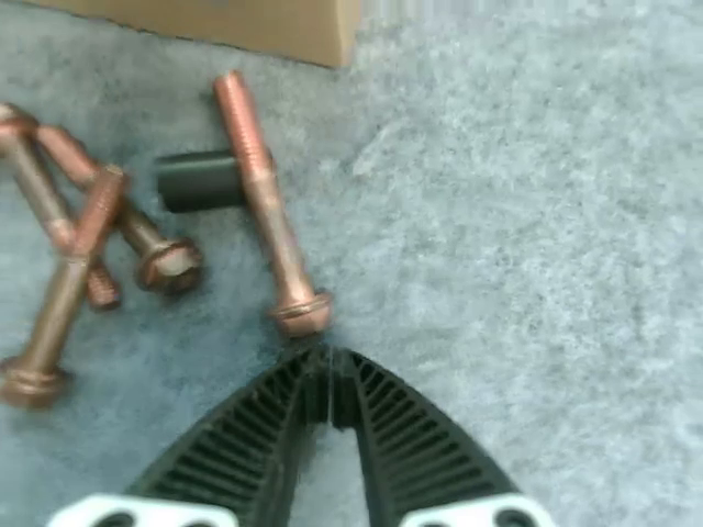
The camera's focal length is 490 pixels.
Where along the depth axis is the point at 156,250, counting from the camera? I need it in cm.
14.0 cm, roughly.
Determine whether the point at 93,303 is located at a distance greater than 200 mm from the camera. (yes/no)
No
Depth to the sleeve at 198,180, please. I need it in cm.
It's 14.7 cm away.
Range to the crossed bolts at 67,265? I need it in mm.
Roughly 140 mm from the viewpoint.
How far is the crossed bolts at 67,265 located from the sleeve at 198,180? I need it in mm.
It's about 43 mm.
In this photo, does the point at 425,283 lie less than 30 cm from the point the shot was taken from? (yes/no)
Yes
